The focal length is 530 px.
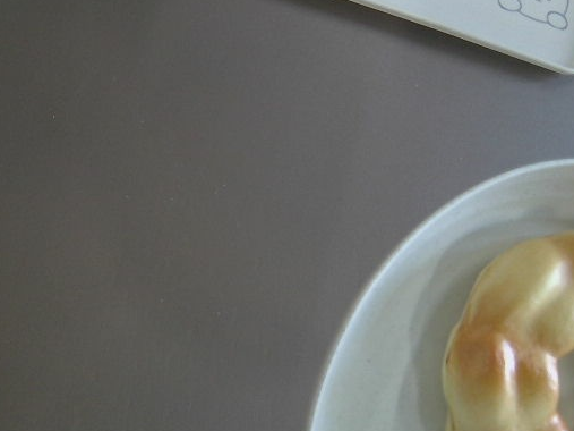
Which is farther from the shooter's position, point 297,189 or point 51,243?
point 297,189

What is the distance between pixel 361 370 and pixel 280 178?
17.4 centimetres

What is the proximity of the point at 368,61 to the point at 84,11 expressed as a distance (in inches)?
7.07

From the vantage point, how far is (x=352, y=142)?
34.6 cm

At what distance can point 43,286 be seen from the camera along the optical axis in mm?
291

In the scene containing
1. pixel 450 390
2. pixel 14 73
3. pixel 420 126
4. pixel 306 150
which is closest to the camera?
pixel 450 390

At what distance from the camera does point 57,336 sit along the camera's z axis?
29.2 cm

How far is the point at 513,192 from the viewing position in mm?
188

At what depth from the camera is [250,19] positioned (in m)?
0.330

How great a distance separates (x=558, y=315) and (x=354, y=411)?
72mm

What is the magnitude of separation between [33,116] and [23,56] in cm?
3.5

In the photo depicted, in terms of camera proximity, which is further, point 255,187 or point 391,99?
point 391,99

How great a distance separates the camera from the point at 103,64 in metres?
0.304

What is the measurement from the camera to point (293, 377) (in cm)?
33.0

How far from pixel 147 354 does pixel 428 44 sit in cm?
27.3

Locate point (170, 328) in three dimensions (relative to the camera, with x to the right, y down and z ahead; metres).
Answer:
(-0.069, 0.067, 0.310)

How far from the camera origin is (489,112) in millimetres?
376

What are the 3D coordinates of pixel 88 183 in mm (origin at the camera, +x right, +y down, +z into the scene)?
(-114, -19, 299)

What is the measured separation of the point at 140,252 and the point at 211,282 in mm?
46

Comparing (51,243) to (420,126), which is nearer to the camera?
(51,243)

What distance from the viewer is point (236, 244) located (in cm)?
32.2

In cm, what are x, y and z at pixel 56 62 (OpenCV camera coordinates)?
(-13.2, -8.7, 29.7)

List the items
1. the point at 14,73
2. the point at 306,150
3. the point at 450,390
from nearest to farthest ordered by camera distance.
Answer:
the point at 450,390
the point at 14,73
the point at 306,150
